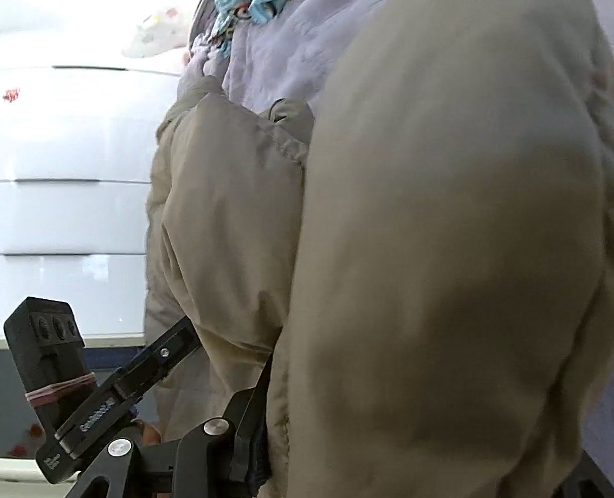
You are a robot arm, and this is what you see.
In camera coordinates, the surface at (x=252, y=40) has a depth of 1.7 ft.
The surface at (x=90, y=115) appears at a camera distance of 4.8 ft.
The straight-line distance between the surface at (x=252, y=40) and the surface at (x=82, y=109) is 5.1 ft.
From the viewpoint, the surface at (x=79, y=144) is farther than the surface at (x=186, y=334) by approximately 4.1 ft.
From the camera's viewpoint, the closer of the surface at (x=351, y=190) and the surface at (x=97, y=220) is the surface at (x=351, y=190).
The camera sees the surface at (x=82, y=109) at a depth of 4.7 ft.
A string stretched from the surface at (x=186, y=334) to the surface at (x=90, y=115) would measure 6.2 ft.
